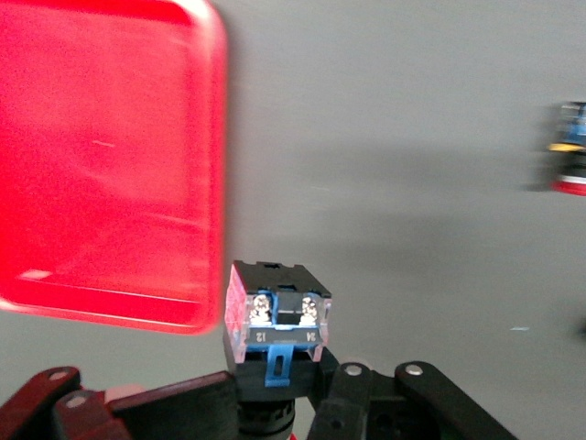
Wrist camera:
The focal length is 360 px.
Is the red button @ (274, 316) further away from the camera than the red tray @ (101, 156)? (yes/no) no
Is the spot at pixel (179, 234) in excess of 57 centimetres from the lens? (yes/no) no
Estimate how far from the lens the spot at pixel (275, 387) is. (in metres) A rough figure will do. 0.11 metres
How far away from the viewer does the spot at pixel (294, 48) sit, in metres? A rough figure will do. 0.29 metres
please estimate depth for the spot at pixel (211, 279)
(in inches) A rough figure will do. 15 inches
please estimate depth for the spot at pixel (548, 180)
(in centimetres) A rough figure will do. 32 centimetres
